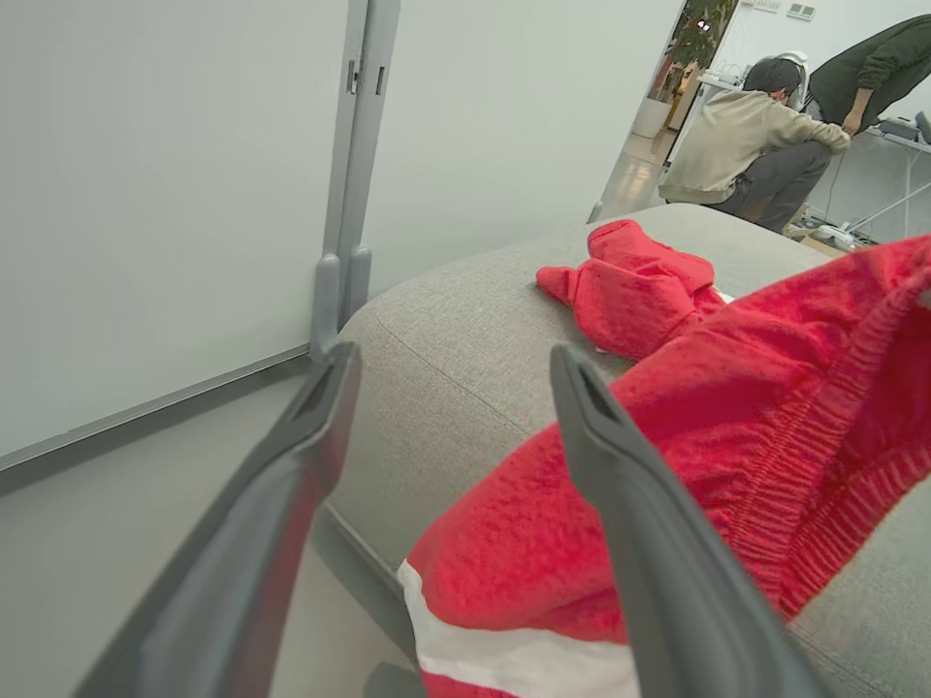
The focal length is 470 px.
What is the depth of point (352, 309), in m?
0.792
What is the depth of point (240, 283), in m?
0.611
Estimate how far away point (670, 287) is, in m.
0.349
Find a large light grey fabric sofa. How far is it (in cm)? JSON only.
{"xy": [460, 331], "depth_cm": 41.3}
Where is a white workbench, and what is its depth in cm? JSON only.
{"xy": [916, 145], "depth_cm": 236.4}
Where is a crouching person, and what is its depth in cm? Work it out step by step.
Position in the image: (741, 145)
Endpoints: (701, 109), (808, 194)
Apparent size = sqrt((808 - 701)^2 + (194 - 109)^2) = 137 px
True size ≈ 54.1 cm
Distance from the camera = focal length * true size / apparent size = 470 * 54.1 / 137 = 185.6 cm
